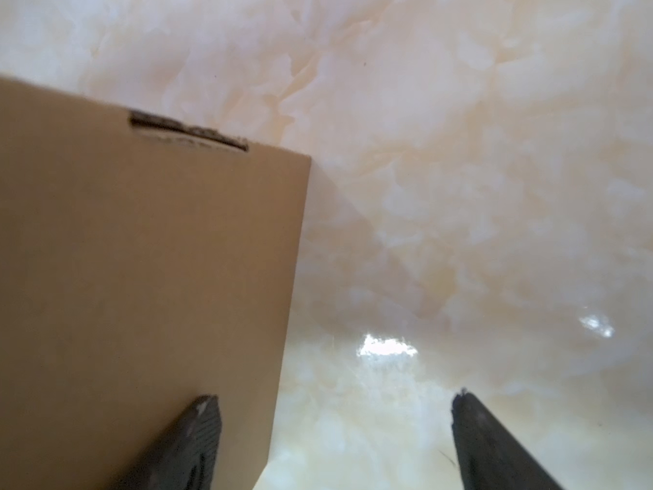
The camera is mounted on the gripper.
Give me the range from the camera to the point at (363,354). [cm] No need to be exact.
15cm
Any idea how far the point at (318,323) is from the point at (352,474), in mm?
70mm
